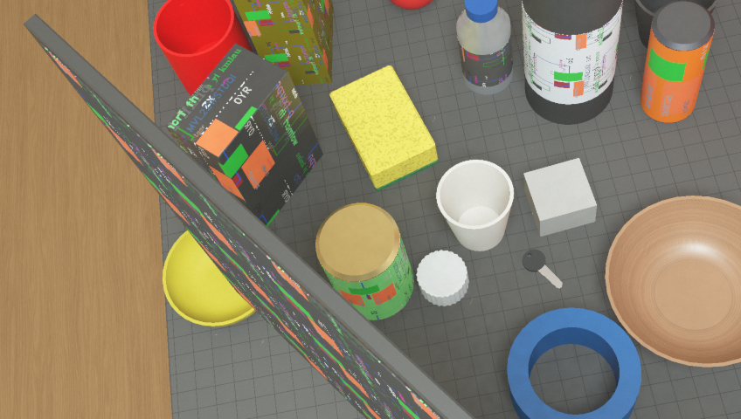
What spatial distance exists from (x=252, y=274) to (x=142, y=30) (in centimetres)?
183.6

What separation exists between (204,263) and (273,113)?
0.600ft

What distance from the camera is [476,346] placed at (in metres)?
0.918

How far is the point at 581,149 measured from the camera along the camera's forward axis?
985mm

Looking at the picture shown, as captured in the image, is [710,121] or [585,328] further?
[710,121]

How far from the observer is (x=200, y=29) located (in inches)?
42.66

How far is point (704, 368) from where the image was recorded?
34.52 inches

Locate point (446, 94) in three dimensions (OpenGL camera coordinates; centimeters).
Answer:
(7.9, 11.9, -103.6)

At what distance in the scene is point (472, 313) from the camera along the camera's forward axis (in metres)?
0.932

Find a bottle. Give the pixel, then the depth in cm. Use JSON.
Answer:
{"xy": [485, 46], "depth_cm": 95.1}

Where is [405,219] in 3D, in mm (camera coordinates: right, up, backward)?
(35, -10, -983)

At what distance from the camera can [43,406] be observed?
6.312 feet

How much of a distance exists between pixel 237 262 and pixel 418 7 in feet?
1.847

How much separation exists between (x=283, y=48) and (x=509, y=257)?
0.307 m

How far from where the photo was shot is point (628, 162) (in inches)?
38.24

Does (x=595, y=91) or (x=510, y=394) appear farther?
(x=595, y=91)

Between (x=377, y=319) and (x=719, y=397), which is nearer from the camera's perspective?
(x=719, y=397)

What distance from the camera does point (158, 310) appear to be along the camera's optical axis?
6.468ft
